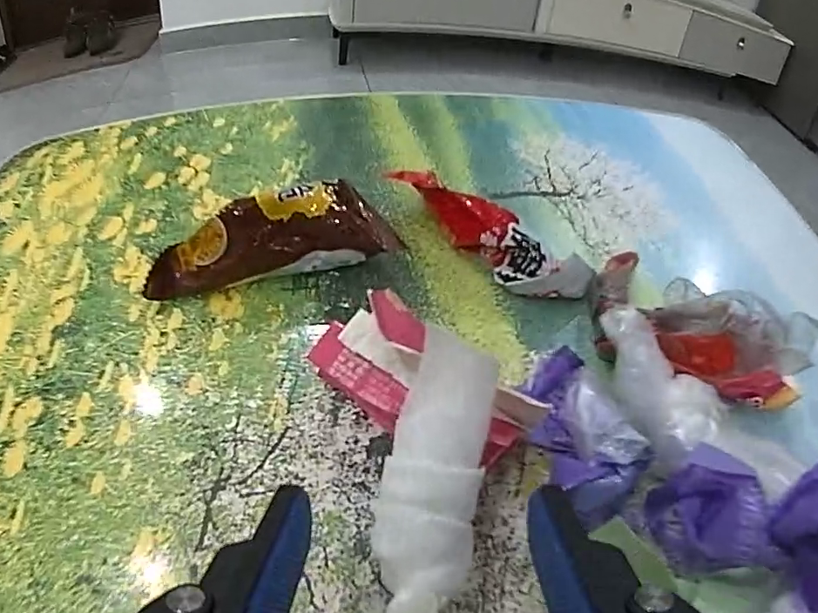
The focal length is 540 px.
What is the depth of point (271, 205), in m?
0.204
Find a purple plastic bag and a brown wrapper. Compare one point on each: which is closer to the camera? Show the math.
Purple plastic bag: pixel (600, 455), depth ≈ 15.5 cm
Brown wrapper: pixel (305, 227), depth ≈ 21.1 cm
Comparison: 15.5 < 21.1
Closer: purple plastic bag
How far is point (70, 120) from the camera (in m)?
1.229
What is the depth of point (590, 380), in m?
0.177
